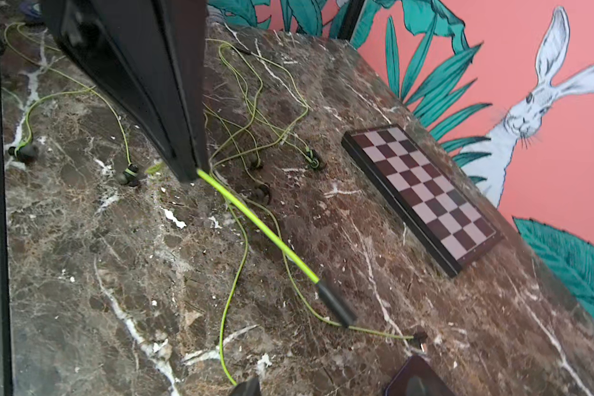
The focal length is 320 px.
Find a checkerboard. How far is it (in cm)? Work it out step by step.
Pixel: (452, 227)
Endpoints: (369, 128), (478, 258)
Apparent size = sqrt((478 - 369)^2 + (258 - 128)^2) = 170 px
True size ≈ 27.3 cm
Distance = focal length * true size / apparent size = 320 * 27.3 / 170 = 51.4 cm
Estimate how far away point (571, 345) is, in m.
0.473
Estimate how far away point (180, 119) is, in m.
0.133
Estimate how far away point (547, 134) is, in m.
0.581
